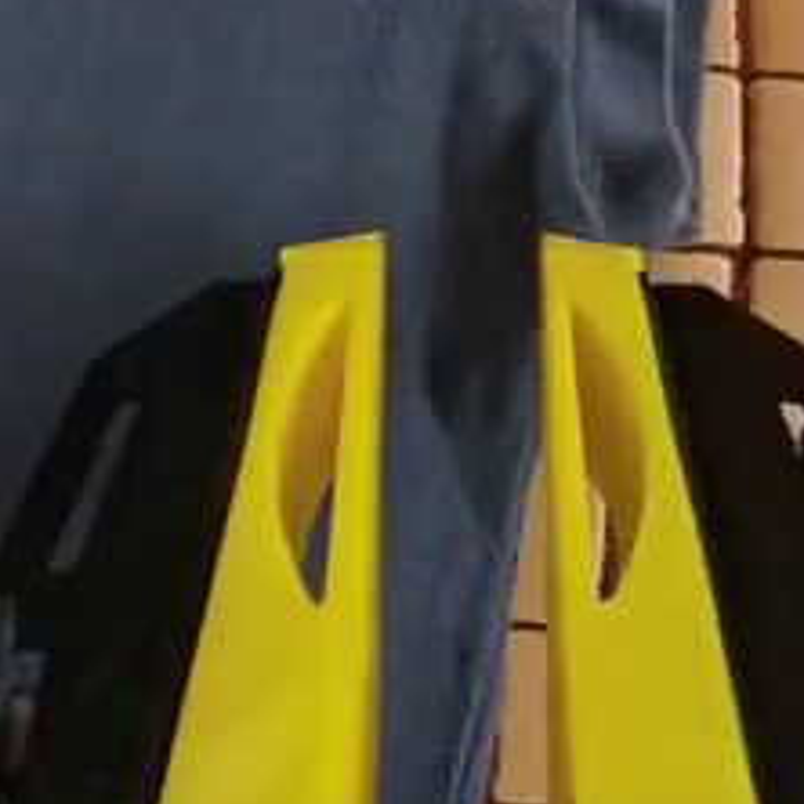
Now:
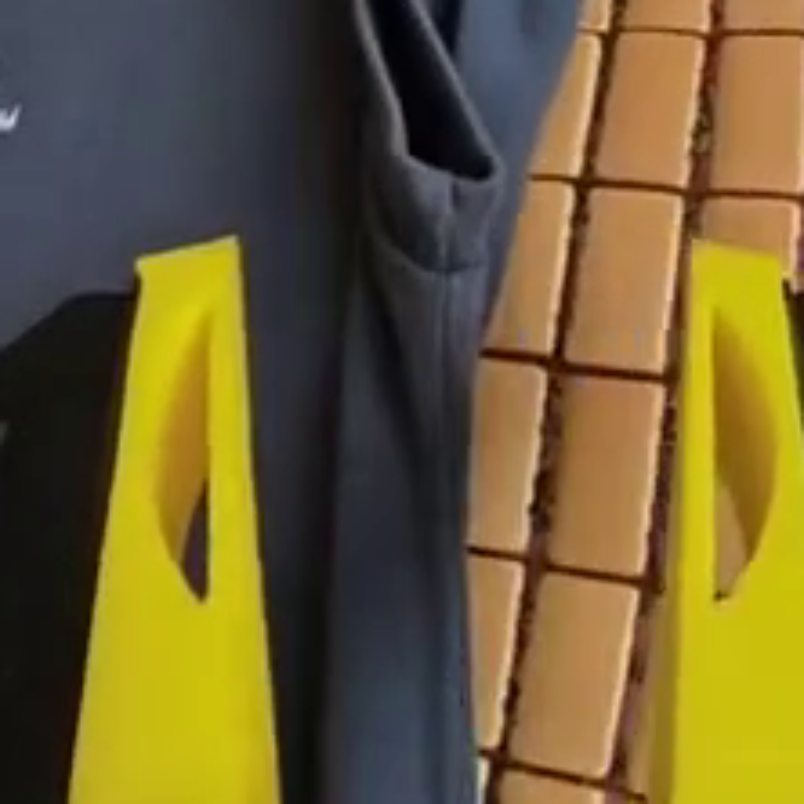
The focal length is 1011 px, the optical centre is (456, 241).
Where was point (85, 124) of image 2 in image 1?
out of view
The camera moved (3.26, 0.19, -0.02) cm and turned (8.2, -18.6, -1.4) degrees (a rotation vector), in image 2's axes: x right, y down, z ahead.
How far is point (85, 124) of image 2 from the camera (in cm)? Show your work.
In image 1: out of view, so can't triangulate
Estimated depth ~ 25.7 cm
